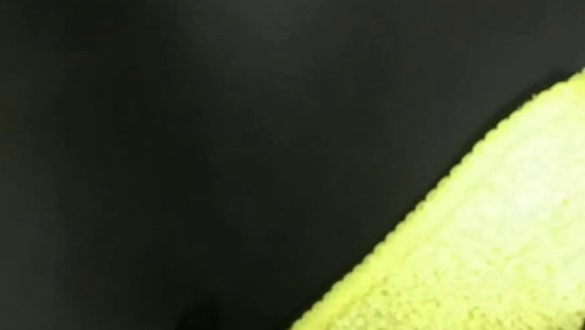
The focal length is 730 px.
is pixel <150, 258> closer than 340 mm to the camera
Yes
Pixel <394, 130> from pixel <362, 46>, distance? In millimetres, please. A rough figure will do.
About 19 mm
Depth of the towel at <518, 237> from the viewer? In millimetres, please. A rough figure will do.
About 160 mm
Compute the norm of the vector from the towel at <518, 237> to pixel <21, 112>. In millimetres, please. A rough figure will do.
About 110 mm
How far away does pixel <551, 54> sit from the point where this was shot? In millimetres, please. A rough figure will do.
About 161 mm
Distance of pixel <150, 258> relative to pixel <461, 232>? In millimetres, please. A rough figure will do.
About 68 mm
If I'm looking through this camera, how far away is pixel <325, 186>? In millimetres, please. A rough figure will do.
About 160 mm
